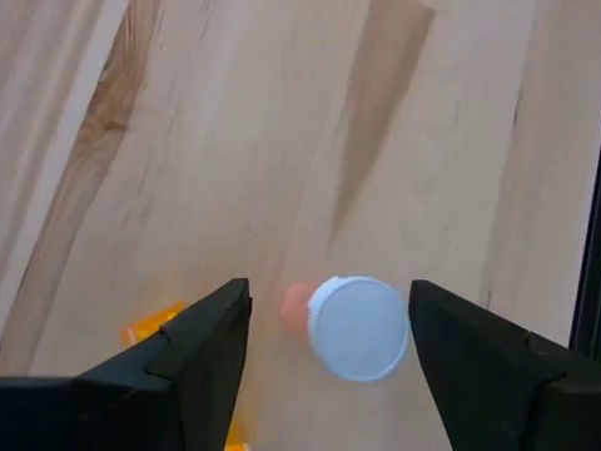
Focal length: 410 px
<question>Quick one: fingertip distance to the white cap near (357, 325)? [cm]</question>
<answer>2.0 cm.</answer>
